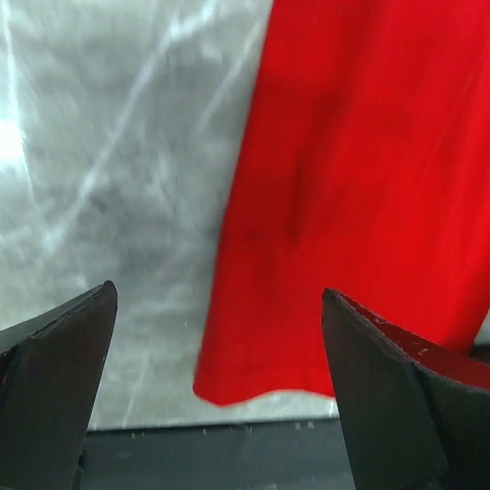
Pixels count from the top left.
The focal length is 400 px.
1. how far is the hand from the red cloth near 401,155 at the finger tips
Approx. 12.6 centimeters
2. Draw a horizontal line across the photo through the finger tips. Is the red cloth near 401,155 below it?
No
